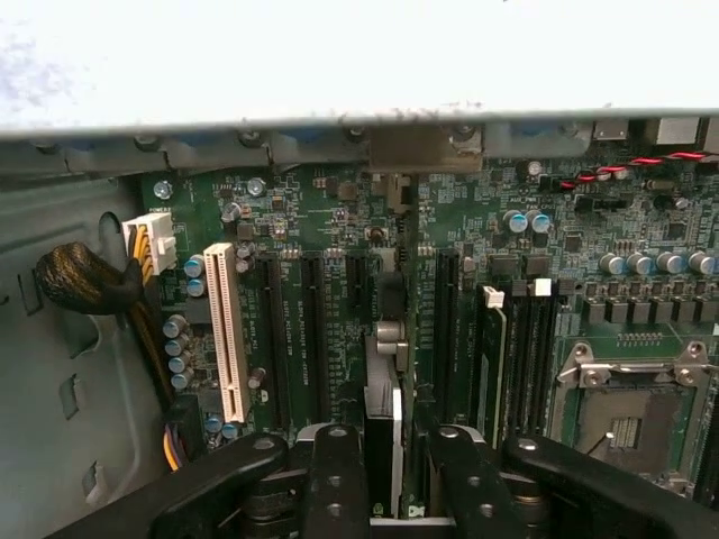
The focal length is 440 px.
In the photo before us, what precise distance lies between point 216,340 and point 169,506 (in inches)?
5.16

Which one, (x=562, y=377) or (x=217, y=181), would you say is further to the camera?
(x=562, y=377)

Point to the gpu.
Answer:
(384, 421)

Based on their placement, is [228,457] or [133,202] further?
[133,202]

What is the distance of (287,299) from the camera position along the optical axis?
0.687 feet

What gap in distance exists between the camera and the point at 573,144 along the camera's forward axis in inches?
3.35

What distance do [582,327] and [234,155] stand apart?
0.620 ft

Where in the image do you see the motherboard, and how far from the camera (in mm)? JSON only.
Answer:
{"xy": [327, 215], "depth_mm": 198}

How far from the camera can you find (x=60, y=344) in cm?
15.4

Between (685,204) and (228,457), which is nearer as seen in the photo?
(228,457)

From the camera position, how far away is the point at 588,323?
210 mm

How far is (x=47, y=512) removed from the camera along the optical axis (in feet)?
0.48

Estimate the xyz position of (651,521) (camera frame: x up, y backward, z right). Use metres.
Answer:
(-0.042, -0.074, 0.050)

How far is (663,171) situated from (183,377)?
0.24 metres

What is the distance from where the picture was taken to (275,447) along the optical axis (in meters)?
0.10

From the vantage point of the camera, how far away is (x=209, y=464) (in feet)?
0.30

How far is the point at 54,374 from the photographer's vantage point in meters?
0.15

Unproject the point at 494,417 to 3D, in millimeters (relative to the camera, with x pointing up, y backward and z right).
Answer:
(-64, -199, 62)

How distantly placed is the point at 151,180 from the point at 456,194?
0.442 feet
